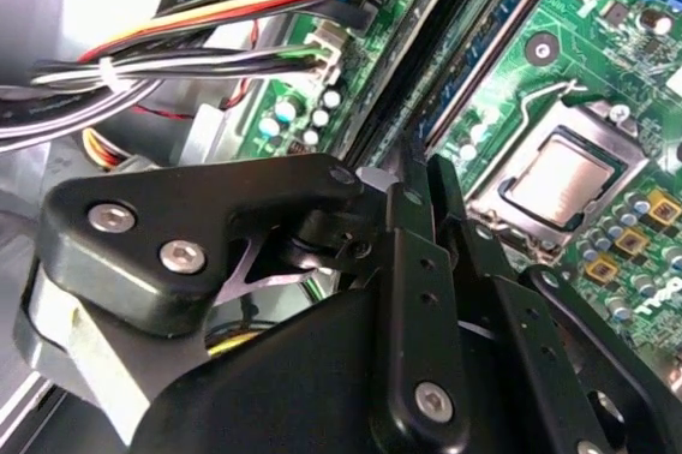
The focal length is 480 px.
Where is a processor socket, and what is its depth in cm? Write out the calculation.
Pixel: (548, 187)
Edges: (509, 229), (608, 119)
Size in pixels = √((608 − 509)² + (229 − 119)²) = 148 px
Real size ≈ 5.9 cm
Depth = focal length × real size / size in pixels = 480 × 5.9 / 148 = 19.1 cm
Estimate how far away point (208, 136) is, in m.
0.20
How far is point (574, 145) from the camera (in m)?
0.18
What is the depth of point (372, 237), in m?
0.11
